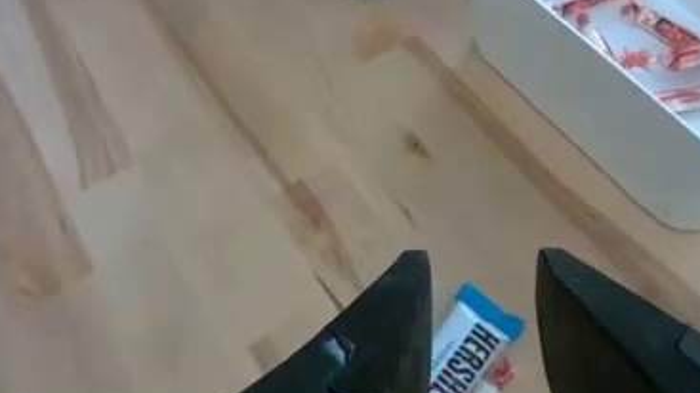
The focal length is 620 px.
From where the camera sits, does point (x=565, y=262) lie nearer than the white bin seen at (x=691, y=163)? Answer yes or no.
yes

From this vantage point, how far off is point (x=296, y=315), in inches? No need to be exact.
About 12 in.

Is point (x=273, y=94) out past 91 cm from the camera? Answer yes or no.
no

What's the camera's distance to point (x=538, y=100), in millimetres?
Estimated at 330 mm.

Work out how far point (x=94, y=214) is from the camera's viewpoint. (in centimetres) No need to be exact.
Point (x=94, y=214) sits about 35 cm away.

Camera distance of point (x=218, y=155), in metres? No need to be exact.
0.35 m from the camera.

